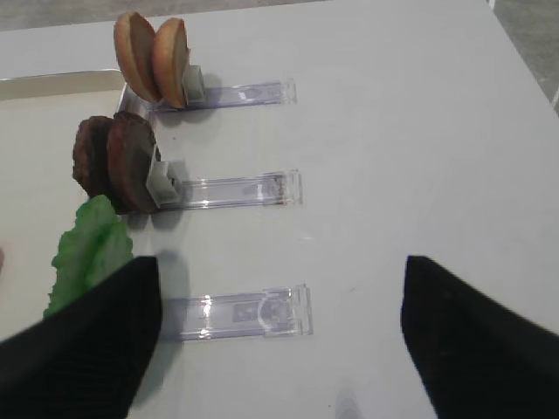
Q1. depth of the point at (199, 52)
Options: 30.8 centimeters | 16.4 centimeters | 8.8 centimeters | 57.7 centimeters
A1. 57.7 centimeters

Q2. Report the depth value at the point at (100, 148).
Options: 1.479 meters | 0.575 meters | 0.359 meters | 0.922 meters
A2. 0.359 meters

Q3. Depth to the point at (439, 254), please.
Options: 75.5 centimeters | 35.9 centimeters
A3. 35.9 centimeters

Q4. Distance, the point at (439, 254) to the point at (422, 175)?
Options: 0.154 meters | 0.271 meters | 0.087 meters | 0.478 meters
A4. 0.087 meters

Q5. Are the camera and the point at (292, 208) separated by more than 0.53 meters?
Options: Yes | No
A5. No

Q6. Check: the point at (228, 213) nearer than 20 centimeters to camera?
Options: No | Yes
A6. No

